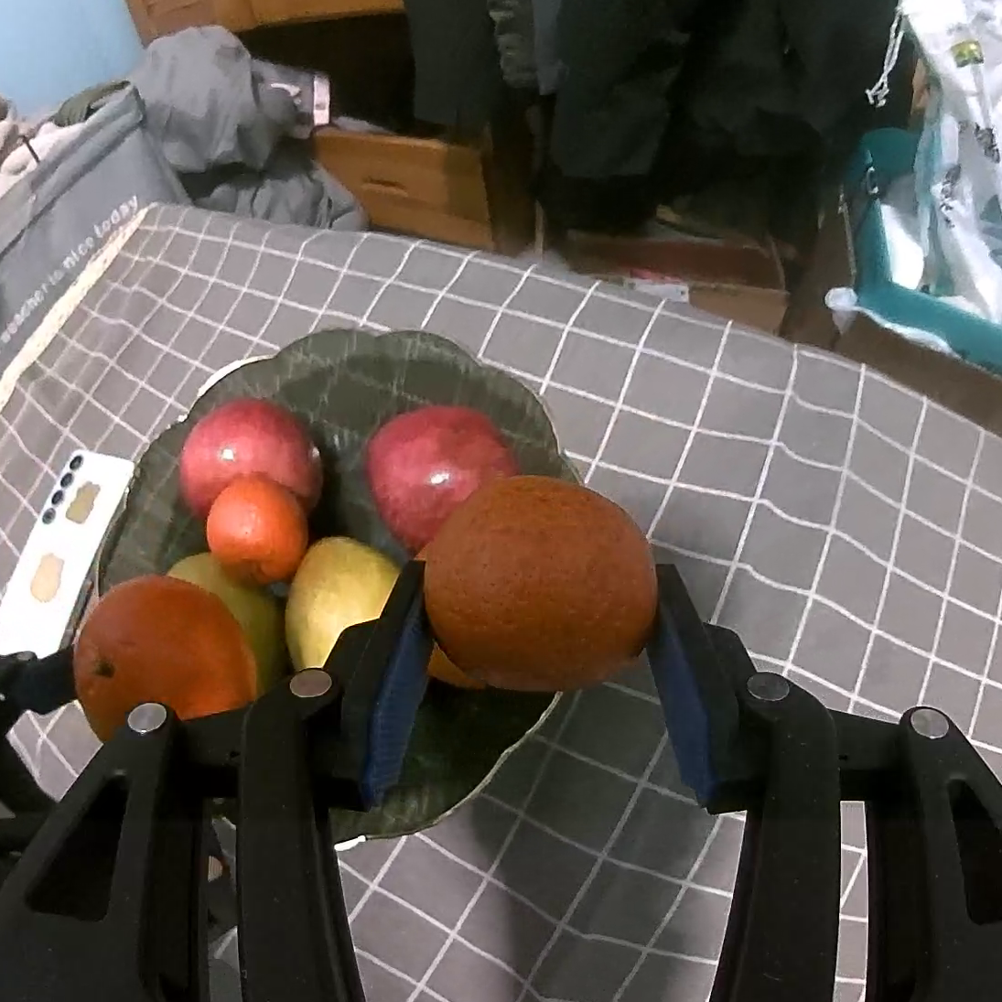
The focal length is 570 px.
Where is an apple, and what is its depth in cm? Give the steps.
Pixel: (427, 459)
Edges: (377, 506), (489, 419)
Apparent size = sqrt((489 - 377)^2 + (506 - 419)^2) = 142 px
Real size: about 5.6 cm
Depth = focal length * real size / apparent size = 570 * 5.6 / 142 = 22.5 cm
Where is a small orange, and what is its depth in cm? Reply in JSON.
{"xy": [254, 522], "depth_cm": 20.0}
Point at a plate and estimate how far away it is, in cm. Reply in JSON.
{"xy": [341, 381], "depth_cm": 29.1}
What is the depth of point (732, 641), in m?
0.09
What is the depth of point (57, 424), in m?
0.31
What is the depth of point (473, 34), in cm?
44.2
